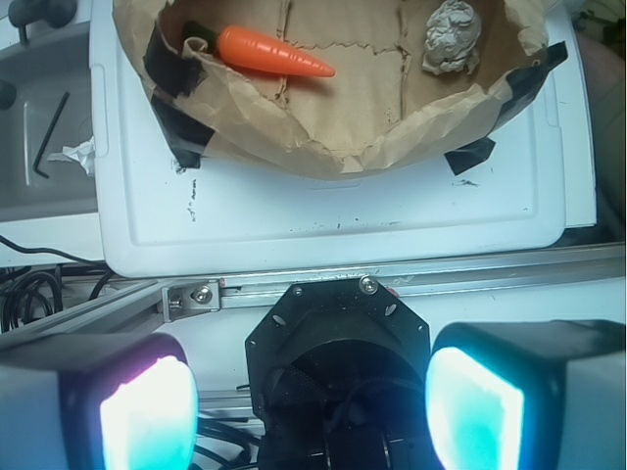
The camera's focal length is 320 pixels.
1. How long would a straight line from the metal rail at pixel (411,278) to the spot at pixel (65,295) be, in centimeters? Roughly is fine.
33 cm
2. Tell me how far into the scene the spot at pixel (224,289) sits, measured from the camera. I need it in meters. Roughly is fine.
0.28 m
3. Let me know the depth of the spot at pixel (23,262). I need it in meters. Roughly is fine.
0.31 m
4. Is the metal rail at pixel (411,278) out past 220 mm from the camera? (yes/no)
Yes
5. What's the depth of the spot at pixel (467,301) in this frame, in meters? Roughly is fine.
0.28 m
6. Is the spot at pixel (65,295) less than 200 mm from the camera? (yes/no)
No
